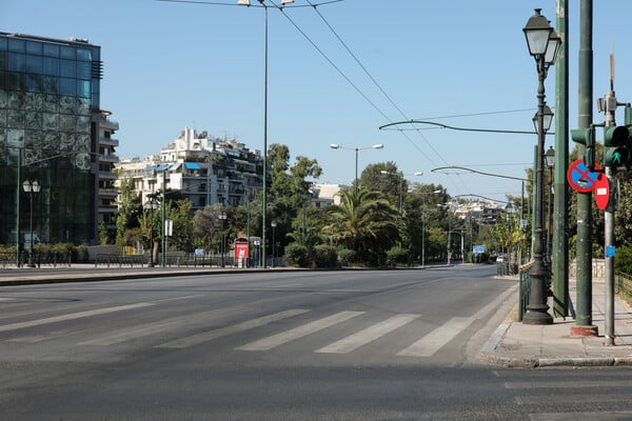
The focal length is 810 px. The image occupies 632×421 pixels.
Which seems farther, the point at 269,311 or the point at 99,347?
the point at 269,311

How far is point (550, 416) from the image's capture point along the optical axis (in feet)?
24.4

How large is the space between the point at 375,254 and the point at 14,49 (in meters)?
37.3

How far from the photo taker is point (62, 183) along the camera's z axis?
76.1 m

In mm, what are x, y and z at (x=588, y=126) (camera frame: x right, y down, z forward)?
(4525, -1392, 13438)

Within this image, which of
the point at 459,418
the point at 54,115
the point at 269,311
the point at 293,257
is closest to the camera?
the point at 459,418

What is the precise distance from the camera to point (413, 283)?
31.4 m

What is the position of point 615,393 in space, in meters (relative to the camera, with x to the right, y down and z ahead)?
(3.21, 1.96, 8.67)

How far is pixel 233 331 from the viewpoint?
1392 cm

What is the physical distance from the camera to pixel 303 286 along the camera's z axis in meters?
26.6

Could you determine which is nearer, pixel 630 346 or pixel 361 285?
pixel 630 346

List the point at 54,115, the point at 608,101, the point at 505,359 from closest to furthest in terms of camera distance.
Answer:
the point at 505,359, the point at 608,101, the point at 54,115

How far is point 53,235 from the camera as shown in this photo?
75000 mm

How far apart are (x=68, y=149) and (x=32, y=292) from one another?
2232 inches

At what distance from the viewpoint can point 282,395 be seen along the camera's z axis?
834cm

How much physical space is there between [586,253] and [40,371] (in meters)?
8.91

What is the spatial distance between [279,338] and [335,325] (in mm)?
2184

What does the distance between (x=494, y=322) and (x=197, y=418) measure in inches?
428

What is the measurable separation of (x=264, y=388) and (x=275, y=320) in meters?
7.01

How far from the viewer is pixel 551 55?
50.0ft

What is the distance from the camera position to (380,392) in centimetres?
862

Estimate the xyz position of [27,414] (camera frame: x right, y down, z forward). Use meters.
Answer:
(-2.56, 1.81, 7.18)

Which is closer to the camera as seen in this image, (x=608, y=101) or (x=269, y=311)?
(x=608, y=101)
